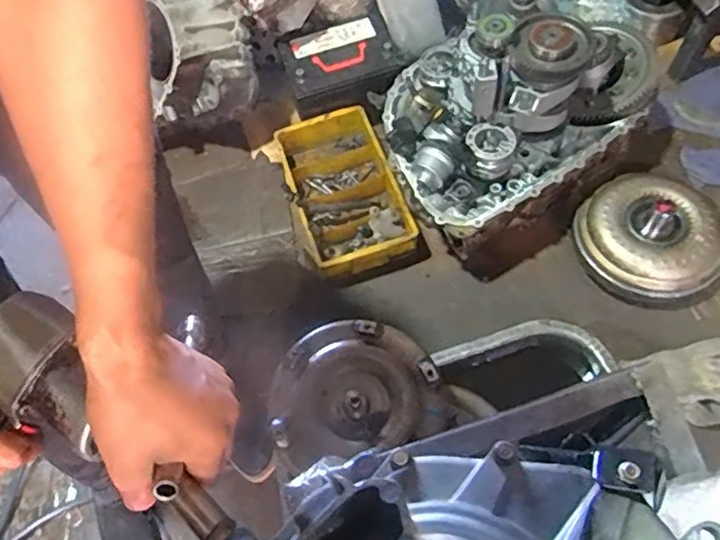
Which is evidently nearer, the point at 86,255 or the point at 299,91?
the point at 86,255

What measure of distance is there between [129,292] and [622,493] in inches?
13.90

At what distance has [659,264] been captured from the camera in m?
1.06

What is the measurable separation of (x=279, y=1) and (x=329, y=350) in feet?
2.46

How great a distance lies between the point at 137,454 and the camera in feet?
1.13

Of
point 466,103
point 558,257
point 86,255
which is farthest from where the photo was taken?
point 558,257

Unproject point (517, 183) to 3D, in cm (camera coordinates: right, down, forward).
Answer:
(27.9, -15.4, 107.7)

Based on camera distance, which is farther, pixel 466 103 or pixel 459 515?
pixel 466 103

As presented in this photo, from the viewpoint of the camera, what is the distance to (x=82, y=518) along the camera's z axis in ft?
3.24

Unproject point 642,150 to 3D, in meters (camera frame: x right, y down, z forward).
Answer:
(0.579, -0.247, 1.254)

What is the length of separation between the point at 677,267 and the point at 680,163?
36.6cm

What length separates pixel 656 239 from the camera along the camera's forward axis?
3.590 feet

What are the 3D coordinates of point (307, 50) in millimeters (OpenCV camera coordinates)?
(-115, -475, 1290)

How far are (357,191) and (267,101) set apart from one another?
36.9 centimetres

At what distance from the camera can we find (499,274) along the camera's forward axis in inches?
46.14

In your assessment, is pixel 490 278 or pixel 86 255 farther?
pixel 490 278

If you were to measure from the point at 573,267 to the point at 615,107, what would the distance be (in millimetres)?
303

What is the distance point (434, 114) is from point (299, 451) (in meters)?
0.59

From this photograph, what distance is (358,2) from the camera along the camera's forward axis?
1294 millimetres

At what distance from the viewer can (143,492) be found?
361mm

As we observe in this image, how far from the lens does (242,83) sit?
3.944 ft

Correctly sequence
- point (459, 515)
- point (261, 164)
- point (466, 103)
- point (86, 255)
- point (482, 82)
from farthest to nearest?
point (261, 164)
point (466, 103)
point (482, 82)
point (459, 515)
point (86, 255)

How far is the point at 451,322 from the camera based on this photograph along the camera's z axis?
42.69 inches
